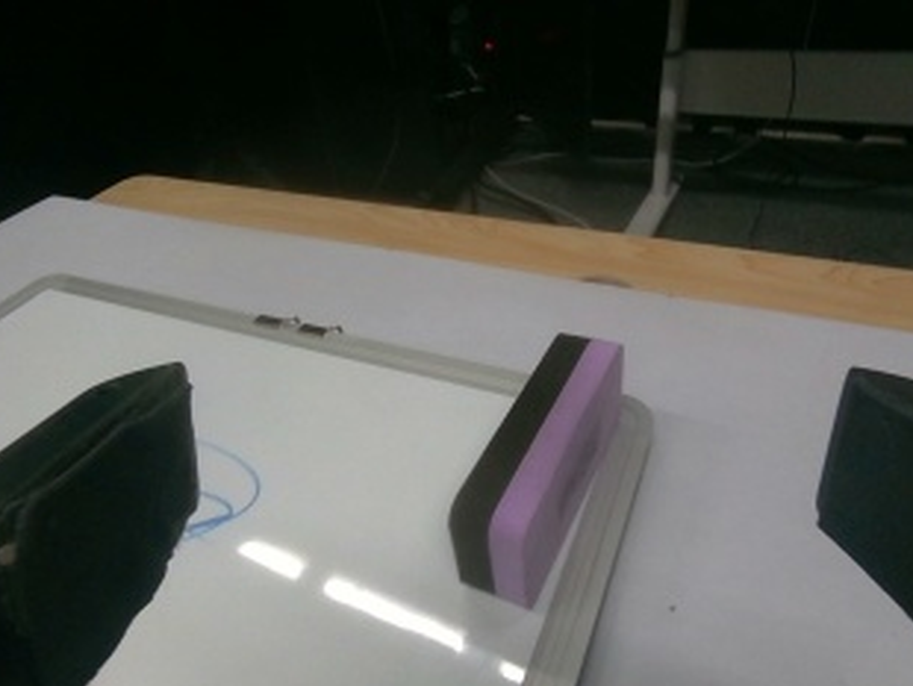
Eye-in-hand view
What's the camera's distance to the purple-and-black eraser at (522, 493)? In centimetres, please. 21.8cm
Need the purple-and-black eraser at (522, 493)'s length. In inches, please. 4.4in
